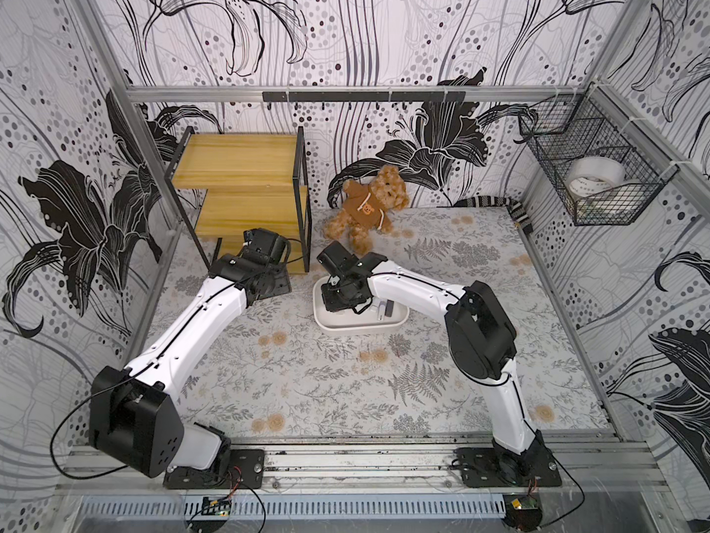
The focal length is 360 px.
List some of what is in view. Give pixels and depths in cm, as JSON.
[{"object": "white rectangular usb drive", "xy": [386, 371], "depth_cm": 88.5}, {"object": "black wire basket", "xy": [586, 143], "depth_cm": 91.7}, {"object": "striped black white cloth", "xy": [517, 210], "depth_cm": 123.1}, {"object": "white tape roll", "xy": [589, 174], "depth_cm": 72.9}]
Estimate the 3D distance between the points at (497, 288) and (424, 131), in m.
0.501
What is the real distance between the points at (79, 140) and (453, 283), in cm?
100.1
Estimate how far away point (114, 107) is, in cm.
92.1
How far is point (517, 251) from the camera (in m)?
1.124
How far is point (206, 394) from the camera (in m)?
0.857
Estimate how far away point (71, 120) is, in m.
0.764
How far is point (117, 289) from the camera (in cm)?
93.9
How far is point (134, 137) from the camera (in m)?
1.011
